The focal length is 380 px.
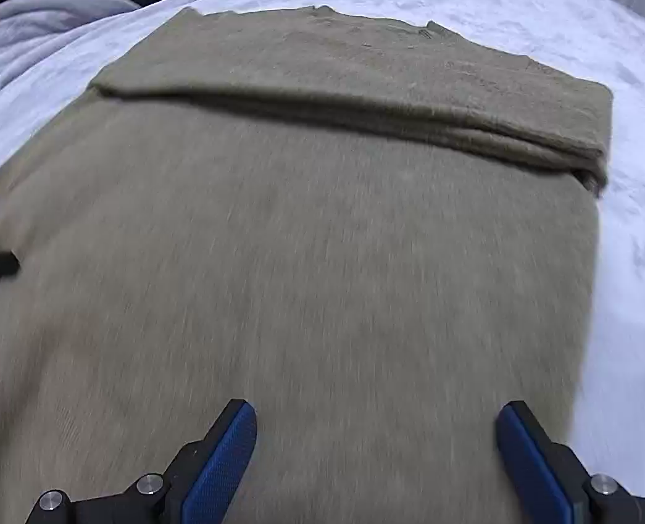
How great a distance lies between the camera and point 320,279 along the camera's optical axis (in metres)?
0.127

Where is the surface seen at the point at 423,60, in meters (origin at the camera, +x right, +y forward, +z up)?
(0.071, 0.255, 0.157)

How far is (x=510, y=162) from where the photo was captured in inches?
6.68

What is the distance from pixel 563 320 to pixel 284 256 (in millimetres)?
99

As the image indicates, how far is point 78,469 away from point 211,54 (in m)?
0.295

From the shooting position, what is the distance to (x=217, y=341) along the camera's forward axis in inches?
4.53

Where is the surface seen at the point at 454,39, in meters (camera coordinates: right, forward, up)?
(0.114, 0.298, 0.215)

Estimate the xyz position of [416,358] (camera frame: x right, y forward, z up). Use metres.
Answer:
(0.027, 0.105, -0.028)

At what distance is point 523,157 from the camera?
16.5 centimetres

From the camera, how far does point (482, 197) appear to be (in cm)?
15.0

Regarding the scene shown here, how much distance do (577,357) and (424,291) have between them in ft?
0.183

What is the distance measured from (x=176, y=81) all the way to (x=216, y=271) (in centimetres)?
17.2

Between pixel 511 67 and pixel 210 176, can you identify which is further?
pixel 511 67

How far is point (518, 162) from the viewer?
169 mm

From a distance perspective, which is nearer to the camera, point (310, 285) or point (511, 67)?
point (310, 285)

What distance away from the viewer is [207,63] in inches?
9.93

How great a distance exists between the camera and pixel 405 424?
93mm

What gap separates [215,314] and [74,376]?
5.9cm

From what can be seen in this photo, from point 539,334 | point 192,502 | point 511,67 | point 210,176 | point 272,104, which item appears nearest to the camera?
point 192,502

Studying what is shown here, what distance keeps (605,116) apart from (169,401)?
0.293m

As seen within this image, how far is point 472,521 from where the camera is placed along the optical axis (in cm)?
7.4

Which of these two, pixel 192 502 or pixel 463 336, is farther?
pixel 463 336

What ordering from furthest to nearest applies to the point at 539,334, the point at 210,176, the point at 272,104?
the point at 272,104 → the point at 210,176 → the point at 539,334
